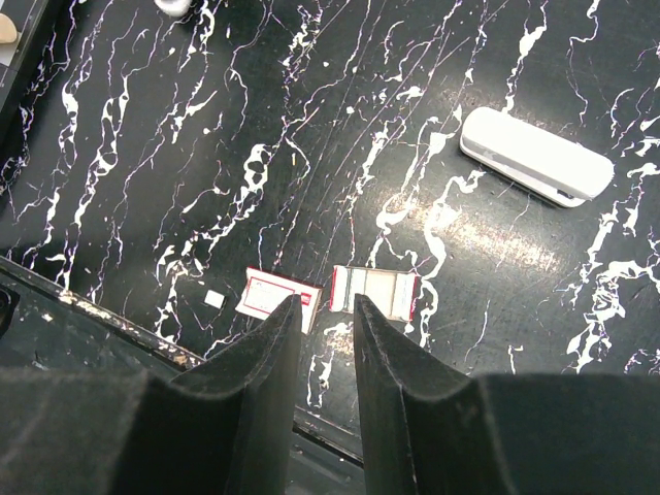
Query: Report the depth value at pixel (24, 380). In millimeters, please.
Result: 34 mm
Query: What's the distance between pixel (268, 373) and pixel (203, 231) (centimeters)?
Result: 31.7 cm
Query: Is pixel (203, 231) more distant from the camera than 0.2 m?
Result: Yes
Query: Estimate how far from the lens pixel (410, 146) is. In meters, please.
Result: 0.341 m
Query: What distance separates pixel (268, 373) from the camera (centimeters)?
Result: 7.9 cm
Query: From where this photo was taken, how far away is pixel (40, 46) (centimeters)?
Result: 41.1 cm
